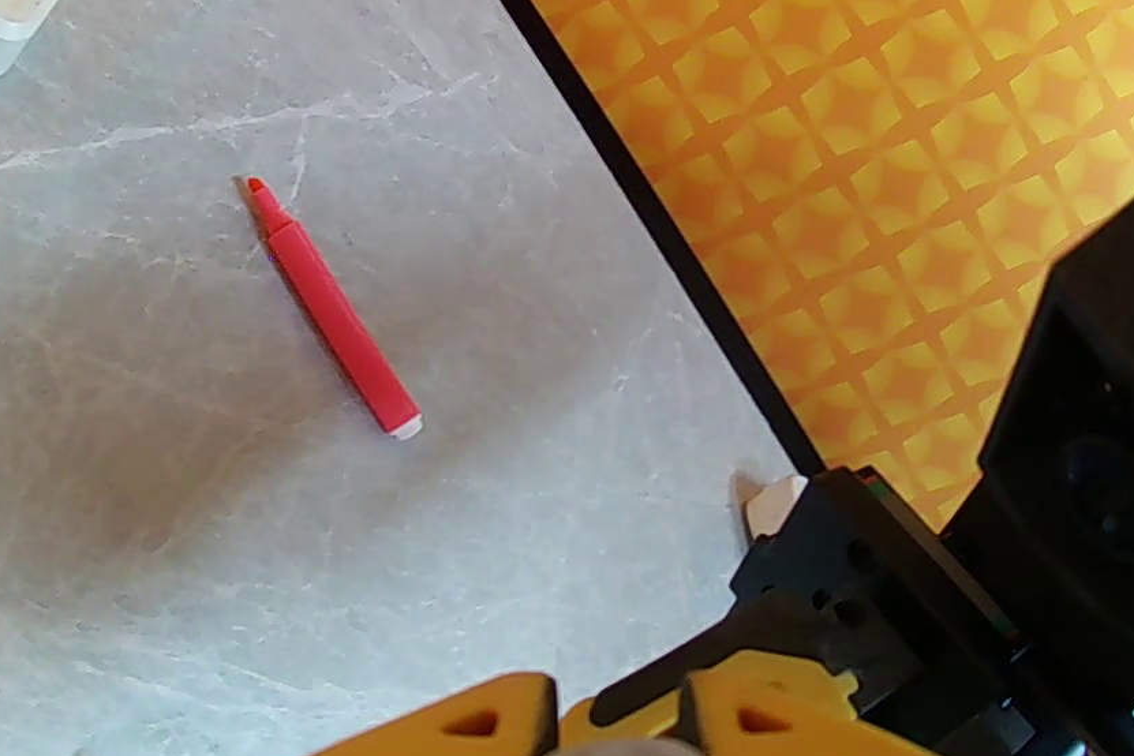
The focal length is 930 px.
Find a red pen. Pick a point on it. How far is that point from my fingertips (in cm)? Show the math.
Where the fingertips would meet: at (545, 665), depth ≈ 9.2 cm
Red pen: at (302, 266), depth ≈ 35.5 cm
Forward = object depth - fingertip depth = 35.5 - 9.2 = 26.3 cm
Right of the fingertips ≈ -11.1 cm
Down from the fingertips ≈ -3.6 cm
Straight-line distance = sqrt(forward^2 + right^2 + down^2) = sqrt(26.3^2 + (-11.1)^2 + (-3.6)^2) = 28.8 cm
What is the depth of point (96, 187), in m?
0.293
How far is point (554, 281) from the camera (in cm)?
53.9
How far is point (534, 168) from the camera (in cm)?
58.3
